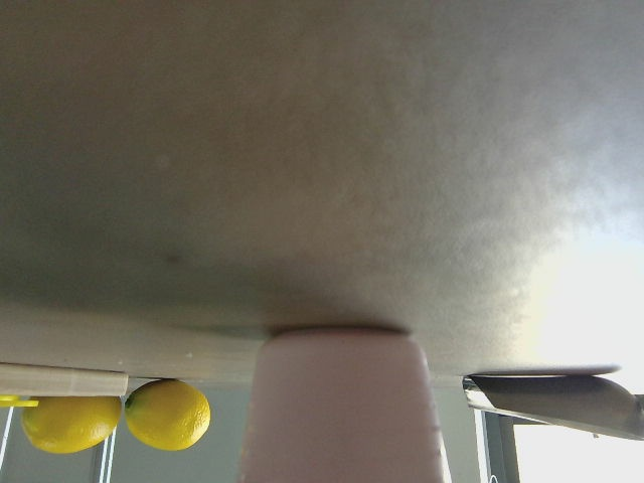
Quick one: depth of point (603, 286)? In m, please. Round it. around 0.09 m
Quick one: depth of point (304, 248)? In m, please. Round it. around 0.07 m
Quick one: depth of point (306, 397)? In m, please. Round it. around 0.13 m
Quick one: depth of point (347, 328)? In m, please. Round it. around 0.14 m
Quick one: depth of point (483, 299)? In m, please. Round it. around 0.10 m
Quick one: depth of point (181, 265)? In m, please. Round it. around 0.08 m
